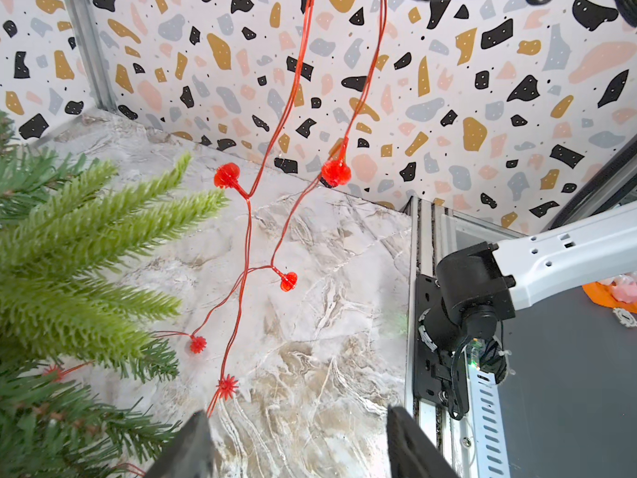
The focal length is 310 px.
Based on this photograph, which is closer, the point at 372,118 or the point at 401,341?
the point at 401,341

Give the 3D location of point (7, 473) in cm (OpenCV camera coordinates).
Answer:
(-11.9, 8.4, 10.9)

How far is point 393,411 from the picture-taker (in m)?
0.09

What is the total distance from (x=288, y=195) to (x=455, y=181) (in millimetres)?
345

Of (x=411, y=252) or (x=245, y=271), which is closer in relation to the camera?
(x=245, y=271)

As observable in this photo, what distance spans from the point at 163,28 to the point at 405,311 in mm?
657

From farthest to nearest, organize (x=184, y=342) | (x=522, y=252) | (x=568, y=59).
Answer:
(x=568, y=59) > (x=184, y=342) > (x=522, y=252)

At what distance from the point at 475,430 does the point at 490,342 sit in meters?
0.14

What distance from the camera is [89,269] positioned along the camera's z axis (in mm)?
147

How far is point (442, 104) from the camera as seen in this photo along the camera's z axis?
58.1 cm

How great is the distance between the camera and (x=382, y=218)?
0.62 metres

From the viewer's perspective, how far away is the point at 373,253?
1.822 ft

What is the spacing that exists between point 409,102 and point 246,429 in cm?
55.8

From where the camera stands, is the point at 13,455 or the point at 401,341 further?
the point at 401,341

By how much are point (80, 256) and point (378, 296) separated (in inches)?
16.48

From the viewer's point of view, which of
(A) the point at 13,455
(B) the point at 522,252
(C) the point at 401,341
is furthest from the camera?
(C) the point at 401,341

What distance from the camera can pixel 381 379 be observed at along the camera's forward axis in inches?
16.02

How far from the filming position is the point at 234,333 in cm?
40.2

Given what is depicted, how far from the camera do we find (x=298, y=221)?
0.57 m

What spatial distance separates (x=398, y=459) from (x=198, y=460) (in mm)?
52

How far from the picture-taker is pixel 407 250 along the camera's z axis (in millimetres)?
582

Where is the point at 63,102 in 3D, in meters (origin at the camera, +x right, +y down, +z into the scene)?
(-0.515, -0.257, 0.606)

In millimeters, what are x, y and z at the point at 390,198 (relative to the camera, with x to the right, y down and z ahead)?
(161, -84, 711)
